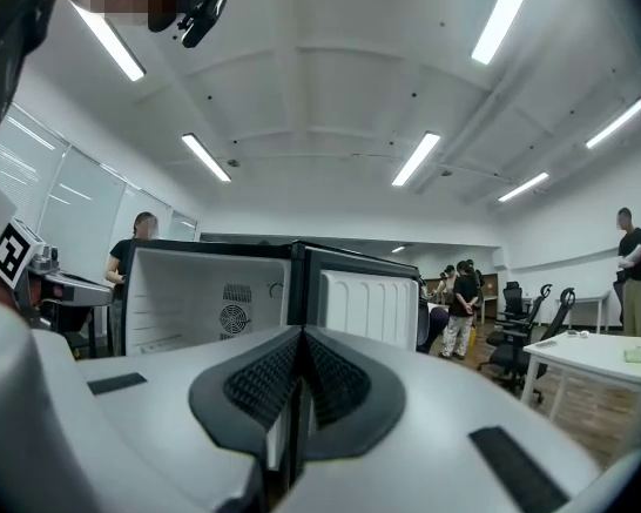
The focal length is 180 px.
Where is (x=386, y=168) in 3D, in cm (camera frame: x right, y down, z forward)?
(145.6, -186.5, 343.2)

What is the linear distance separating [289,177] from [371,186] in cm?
197.2

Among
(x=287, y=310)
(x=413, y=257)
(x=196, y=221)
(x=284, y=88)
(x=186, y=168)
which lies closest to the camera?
(x=287, y=310)

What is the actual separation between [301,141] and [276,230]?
1944 mm

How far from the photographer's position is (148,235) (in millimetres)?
1105

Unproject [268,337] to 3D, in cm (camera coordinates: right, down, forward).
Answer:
(-2.8, 4.5, 9.2)

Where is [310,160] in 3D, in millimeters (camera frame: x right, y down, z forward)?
(-189, -2006, 3362)

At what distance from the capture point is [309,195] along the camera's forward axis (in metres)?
3.89

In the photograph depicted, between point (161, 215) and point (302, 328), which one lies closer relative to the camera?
point (302, 328)

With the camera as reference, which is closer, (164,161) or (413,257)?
(164,161)

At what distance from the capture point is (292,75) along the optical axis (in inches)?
64.39

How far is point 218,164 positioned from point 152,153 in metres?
1.45

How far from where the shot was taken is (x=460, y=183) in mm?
3315

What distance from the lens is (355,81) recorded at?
171.5cm

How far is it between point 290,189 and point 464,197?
4496 mm

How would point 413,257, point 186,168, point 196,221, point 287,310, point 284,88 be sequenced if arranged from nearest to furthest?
point 287,310 → point 284,88 → point 186,168 → point 196,221 → point 413,257

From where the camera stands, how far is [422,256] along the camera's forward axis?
424.0cm

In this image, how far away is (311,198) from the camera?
387.5 centimetres

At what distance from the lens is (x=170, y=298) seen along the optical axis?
41.6cm

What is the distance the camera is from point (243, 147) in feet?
9.93

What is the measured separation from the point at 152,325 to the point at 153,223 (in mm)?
1369

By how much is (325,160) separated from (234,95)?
209.8 centimetres

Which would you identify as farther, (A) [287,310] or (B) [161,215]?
(B) [161,215]
